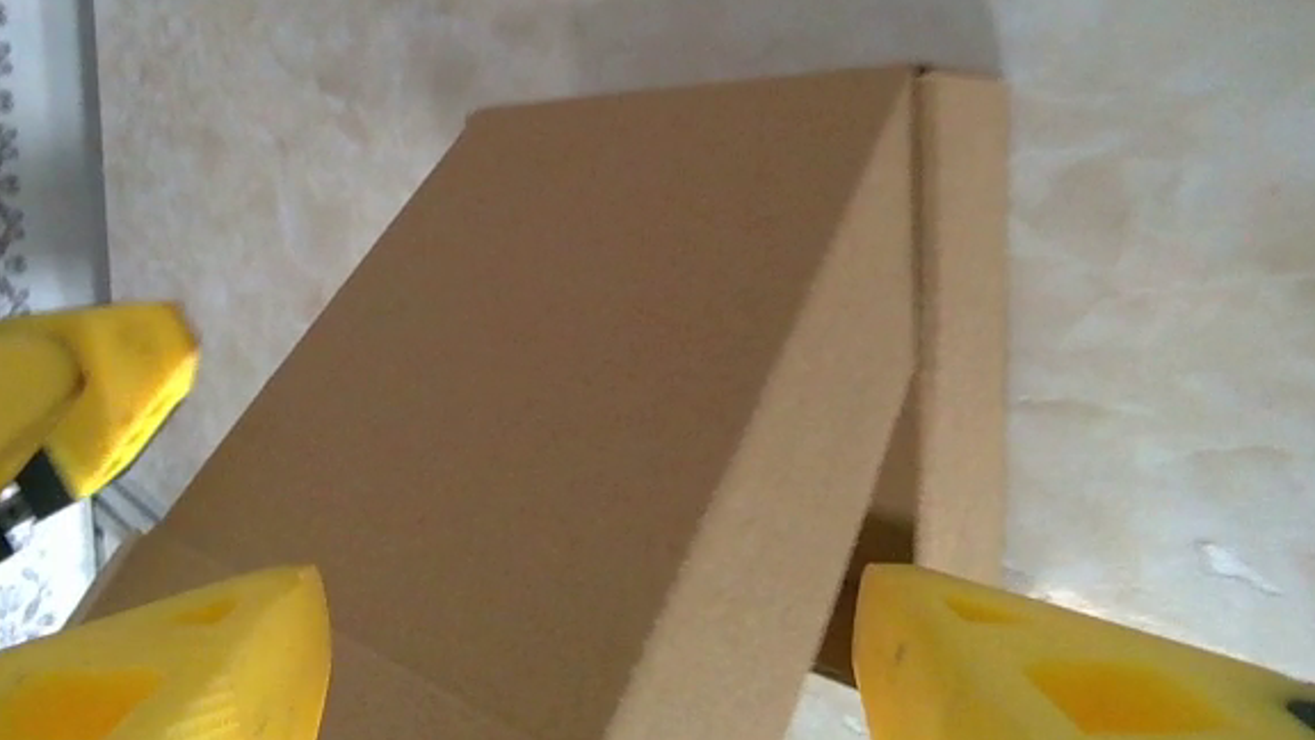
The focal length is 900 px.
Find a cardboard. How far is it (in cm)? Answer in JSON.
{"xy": [569, 448], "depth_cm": 16.8}
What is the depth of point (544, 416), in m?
0.178
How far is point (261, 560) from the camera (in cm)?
18.9
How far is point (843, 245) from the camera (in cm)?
17.4
